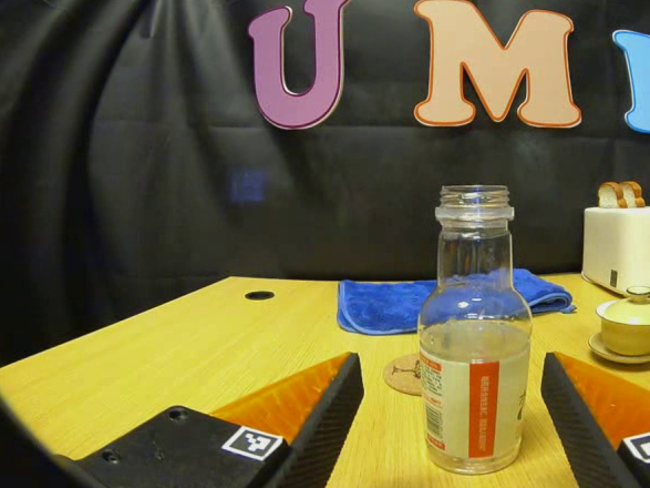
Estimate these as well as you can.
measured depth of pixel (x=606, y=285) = 46.9 cm.
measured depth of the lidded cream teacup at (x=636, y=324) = 22.1 cm.
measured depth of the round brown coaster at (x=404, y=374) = 33.8 cm.
